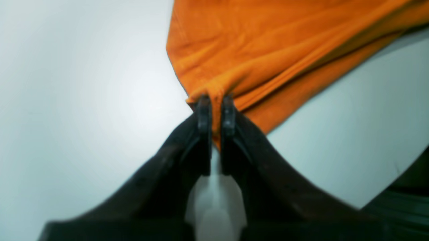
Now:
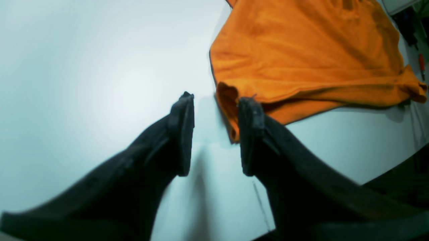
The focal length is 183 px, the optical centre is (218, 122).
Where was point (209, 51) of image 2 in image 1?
[167, 51]
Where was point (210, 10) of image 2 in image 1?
out of view
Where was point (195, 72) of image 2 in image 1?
[154, 86]
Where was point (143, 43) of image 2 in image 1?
[80, 77]
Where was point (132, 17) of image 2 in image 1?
[58, 50]
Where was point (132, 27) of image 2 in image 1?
[61, 62]
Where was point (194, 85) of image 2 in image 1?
[157, 104]
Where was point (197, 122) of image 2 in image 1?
hidden
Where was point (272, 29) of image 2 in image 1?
out of view
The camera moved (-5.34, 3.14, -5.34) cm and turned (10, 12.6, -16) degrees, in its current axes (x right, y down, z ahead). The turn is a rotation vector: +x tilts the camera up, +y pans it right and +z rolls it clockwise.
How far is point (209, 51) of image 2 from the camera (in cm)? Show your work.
Match in image 1: (167, 51)
Lens distortion: small
With the camera's turn undone = (167, 51) rotated by (-10, -12.6, 16) degrees = (143, 65)
Disparity in x = 143 − 209 = -66 px
Pixels from centre = 143 − 218 = -75 px
Depth = (focal length × move right − pixels from centre × move ahead) / disparity = (183 × (-5.34) − (-75) × (-5.34)) / (-66) = (-977.22 − 400.5) / (-66) = -1377.72 / (-66) = 20.9 cm
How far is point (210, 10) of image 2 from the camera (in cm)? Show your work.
Match in image 1: out of view, so can't triangulate
Depth ≈ 21.8 cm
